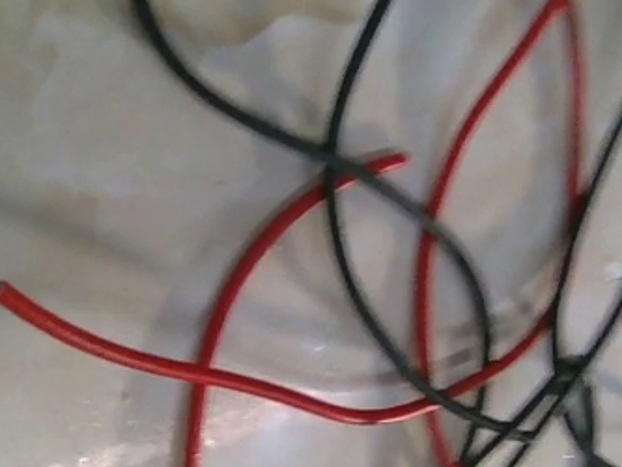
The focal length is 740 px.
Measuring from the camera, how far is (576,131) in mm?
186

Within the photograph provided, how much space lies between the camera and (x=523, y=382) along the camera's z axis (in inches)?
7.56

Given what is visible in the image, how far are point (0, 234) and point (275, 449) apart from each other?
2.89 inches

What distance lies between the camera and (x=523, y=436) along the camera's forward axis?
18.9 centimetres

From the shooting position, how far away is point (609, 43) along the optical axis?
0.189 meters

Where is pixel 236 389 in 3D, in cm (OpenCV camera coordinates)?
(-1.4, 3.0, 13.9)

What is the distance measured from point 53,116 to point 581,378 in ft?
0.495

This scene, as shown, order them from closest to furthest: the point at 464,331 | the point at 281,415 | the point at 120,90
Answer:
1. the point at 120,90
2. the point at 281,415
3. the point at 464,331

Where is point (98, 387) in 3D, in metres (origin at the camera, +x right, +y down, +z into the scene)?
(-0.040, 0.029, 0.135)

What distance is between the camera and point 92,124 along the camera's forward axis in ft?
0.419

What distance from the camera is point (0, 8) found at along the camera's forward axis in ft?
0.387

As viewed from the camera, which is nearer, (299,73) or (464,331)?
(299,73)

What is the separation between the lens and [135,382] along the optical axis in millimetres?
138

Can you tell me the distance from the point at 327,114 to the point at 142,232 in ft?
0.147

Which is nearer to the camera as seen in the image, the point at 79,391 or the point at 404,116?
the point at 79,391

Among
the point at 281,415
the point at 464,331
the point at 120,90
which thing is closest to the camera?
the point at 120,90

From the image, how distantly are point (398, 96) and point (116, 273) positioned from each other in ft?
0.230

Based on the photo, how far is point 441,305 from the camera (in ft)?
0.572

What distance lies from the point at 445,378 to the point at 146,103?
0.316ft

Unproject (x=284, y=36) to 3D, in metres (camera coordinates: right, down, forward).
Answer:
(-0.005, -0.038, 0.144)

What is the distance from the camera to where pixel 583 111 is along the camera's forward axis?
0.188m

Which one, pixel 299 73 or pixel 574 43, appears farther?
pixel 574 43

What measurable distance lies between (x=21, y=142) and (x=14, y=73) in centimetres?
1.1
